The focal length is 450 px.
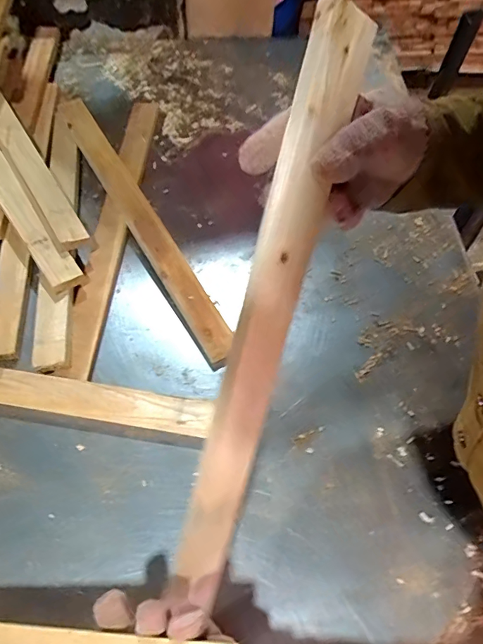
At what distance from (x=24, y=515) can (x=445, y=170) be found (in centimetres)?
48.6

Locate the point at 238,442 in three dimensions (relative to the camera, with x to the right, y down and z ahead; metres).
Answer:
(-0.002, 0.093, 0.328)

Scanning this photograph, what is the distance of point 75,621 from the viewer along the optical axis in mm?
368

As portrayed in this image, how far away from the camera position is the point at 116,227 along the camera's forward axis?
63.3 centimetres

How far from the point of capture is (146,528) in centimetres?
42.7

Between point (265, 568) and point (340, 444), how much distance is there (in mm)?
154

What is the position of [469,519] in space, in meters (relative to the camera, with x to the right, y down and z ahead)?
(0.233, 0.203, 0.434)

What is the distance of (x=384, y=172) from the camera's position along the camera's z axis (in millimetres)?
331

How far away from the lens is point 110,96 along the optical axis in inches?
32.60

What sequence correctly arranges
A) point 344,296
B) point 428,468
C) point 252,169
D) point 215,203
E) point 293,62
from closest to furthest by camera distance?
point 252,169
point 428,468
point 344,296
point 215,203
point 293,62

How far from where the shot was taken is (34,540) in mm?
415

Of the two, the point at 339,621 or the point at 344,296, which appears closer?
the point at 339,621

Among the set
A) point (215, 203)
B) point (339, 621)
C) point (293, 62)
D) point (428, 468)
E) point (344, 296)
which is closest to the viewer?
point (339, 621)

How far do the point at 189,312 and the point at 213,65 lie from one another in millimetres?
549

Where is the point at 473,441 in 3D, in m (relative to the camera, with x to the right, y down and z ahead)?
(0.149, 0.078, 0.280)

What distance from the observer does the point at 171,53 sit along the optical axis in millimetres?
903

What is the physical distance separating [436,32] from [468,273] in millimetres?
1569

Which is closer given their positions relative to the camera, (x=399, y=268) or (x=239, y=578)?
(x=239, y=578)

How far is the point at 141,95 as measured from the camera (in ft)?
2.74

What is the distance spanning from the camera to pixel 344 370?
53.7 centimetres

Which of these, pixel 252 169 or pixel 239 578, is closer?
pixel 252 169

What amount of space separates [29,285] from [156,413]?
0.27 m

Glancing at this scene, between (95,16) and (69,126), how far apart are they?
28.5cm
